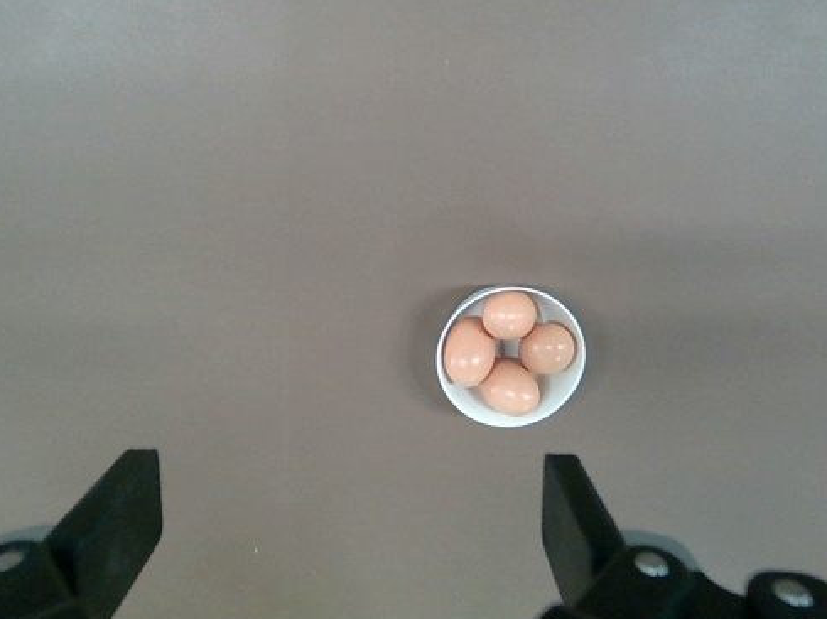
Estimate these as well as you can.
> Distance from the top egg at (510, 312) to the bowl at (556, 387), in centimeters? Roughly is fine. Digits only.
9
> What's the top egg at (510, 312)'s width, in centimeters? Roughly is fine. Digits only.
4
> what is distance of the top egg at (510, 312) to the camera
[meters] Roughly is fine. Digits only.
0.50
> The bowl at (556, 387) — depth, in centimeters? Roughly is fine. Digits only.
54
